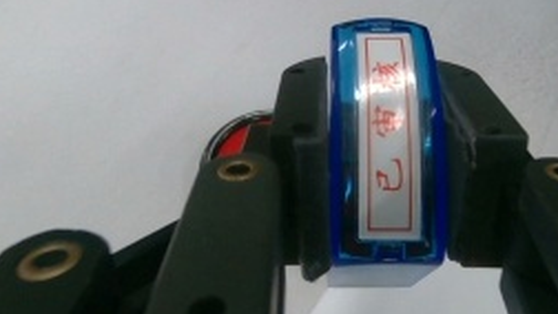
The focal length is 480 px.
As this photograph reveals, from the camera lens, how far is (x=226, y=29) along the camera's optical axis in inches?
11.40

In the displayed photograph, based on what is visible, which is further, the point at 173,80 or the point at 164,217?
the point at 173,80

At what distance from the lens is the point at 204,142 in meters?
0.248

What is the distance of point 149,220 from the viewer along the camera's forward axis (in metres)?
0.226

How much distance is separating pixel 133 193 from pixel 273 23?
133mm

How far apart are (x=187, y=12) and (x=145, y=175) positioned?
0.112 metres

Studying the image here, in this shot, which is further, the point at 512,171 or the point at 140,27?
the point at 140,27

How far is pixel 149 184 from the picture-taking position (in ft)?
0.772

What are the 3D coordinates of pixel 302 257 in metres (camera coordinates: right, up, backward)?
(0.005, -0.020, -0.097)

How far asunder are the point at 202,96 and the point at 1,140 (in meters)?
0.095

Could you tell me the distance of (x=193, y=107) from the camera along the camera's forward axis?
25.9cm

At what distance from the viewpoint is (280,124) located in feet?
0.299

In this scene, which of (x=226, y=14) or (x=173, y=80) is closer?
(x=173, y=80)

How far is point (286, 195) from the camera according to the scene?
9.1 cm

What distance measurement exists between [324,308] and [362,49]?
0.448 ft

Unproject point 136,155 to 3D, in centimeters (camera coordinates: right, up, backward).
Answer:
(-6.8, 0.1, -24.3)

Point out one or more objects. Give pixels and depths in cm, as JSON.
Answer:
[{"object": "blue stamp", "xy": [386, 155], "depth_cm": 9.5}]

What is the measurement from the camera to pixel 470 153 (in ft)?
0.273
